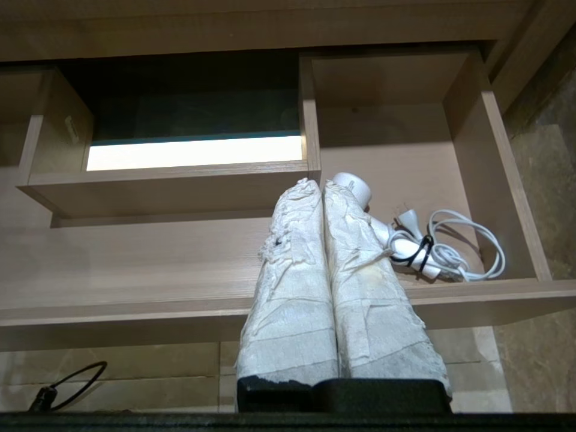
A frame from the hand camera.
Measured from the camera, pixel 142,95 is seventy-five centimetres away.
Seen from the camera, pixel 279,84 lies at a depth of seventy-six centimetres.
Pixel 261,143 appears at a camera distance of seventy centimetres.
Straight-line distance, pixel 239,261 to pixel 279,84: thirty-eight centimetres.
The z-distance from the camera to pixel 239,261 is fifty-eight centimetres.
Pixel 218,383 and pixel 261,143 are forty-five centimetres apart.
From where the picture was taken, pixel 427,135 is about sixty-six centimetres away.
